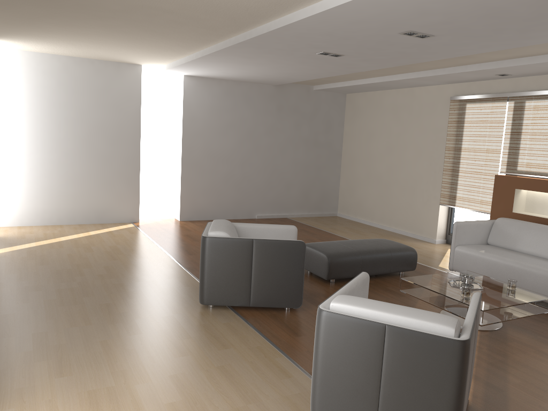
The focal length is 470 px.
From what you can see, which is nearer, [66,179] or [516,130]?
[516,130]

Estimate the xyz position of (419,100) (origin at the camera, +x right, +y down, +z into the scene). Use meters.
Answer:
(2.42, -1.74, 7.88)

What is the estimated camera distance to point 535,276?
15.7ft

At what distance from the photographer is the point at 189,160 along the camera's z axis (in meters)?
8.30

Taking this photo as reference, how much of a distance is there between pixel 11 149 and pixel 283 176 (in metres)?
4.63

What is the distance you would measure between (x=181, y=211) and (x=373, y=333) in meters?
6.41

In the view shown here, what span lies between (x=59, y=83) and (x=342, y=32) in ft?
15.8

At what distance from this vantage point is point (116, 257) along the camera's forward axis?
5726 mm

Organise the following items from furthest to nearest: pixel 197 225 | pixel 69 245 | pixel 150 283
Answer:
pixel 197 225
pixel 69 245
pixel 150 283

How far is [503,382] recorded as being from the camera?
10.3 ft

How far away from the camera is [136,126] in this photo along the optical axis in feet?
25.5

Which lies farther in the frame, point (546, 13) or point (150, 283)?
point (150, 283)

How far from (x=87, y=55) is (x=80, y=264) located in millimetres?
3376

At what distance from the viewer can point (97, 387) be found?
2822mm

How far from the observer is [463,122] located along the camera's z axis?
709 cm

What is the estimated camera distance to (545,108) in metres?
5.99

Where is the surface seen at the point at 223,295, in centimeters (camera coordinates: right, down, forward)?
(-44, 79, 414)

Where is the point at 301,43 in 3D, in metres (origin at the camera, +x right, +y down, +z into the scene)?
(0.28, -1.67, 4.91)

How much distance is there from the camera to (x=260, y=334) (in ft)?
12.2

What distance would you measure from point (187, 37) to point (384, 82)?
3.57 metres

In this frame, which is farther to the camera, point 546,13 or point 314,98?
point 314,98

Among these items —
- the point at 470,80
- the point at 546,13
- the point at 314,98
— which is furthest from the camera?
the point at 314,98

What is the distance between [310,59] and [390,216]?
3.75 meters
